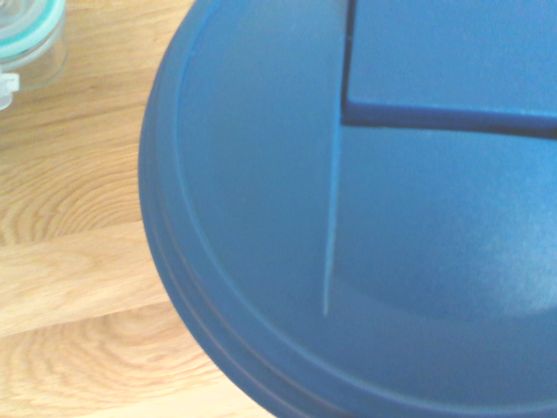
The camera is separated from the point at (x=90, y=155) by 13 in.
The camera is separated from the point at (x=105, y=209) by 13 in.
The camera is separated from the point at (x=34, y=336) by 12 in.
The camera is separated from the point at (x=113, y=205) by 13 in.
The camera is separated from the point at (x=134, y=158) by 13 in.
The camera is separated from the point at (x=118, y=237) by 12 in.
